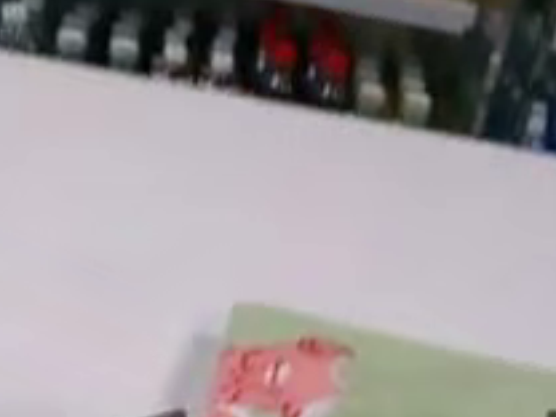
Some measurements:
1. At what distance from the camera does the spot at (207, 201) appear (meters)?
about 0.422 meters
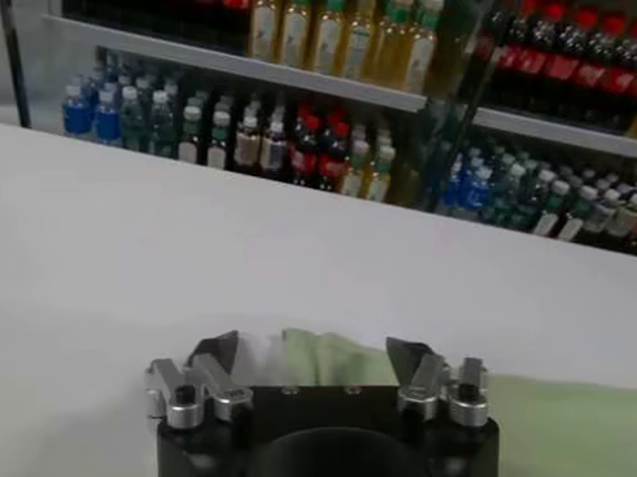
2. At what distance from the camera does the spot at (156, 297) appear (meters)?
about 0.250 meters
